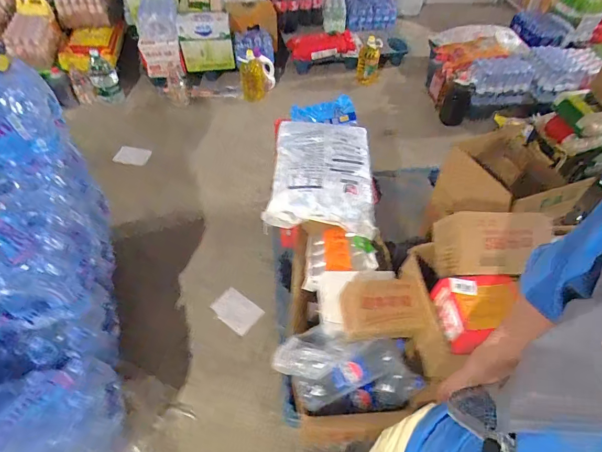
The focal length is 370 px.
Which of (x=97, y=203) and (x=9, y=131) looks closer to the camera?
(x=9, y=131)

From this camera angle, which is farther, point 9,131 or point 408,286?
point 9,131

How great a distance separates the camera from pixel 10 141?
1.184 meters

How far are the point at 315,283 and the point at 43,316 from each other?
0.799 metres

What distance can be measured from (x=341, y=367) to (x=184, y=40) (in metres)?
2.197

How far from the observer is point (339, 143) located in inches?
56.17

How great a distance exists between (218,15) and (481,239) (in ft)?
7.282

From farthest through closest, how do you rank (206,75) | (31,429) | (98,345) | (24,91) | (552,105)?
(206,75) → (552,105) → (98,345) → (24,91) → (31,429)

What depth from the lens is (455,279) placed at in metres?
0.878

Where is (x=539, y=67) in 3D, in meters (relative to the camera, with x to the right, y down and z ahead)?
(1.451, -0.961, 2.177)

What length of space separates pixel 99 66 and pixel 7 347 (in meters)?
1.949

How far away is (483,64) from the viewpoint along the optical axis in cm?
207.1

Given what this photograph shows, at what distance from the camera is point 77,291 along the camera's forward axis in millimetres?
1123

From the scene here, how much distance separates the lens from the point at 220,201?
2062 millimetres

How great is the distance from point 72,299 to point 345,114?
120.3 cm

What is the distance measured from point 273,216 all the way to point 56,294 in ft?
2.190

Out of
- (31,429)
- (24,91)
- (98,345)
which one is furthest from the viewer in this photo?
(98,345)

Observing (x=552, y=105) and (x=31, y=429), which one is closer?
(x=31, y=429)

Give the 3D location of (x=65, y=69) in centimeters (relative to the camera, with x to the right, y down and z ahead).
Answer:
(-147.5, -98.4, 236.3)

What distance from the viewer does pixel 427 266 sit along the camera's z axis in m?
1.053

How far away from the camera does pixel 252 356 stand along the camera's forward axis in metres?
1.579

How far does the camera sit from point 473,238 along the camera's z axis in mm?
921

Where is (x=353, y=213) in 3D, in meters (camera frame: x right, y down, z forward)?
(0.185, -0.043, 1.270)
